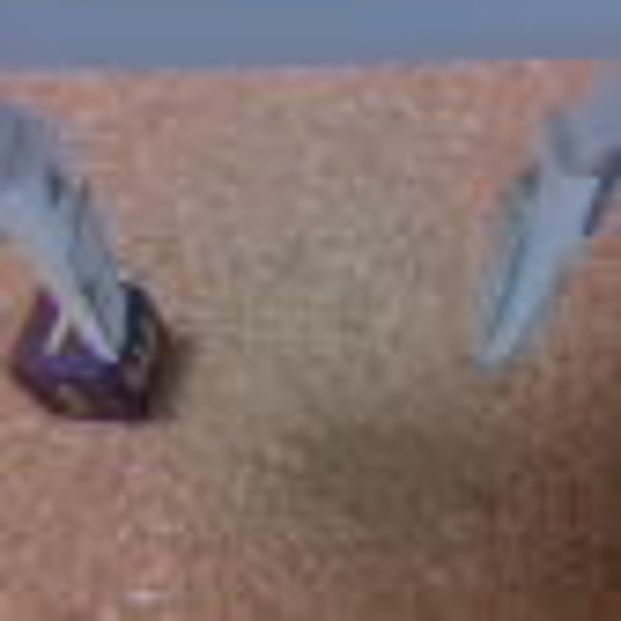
- larger camera distance the spot at column 580, row 269 or the spot at column 314, row 595: the spot at column 580, row 269
- estimated 3D distance, the spot at column 225, row 314 to the spot at column 550, row 528: 0.132 meters
- camera proximity the spot at column 550, row 528 vs the spot at column 225, row 314: the spot at column 550, row 528
- the spot at column 166, row 181 vs the spot at column 602, row 328 farther: the spot at column 166, row 181
- straight-line distance the spot at column 314, row 595 to the spot at column 166, row 181: 0.180 meters
- range the spot at column 580, row 269 to the spot at column 269, row 395: 0.117 meters
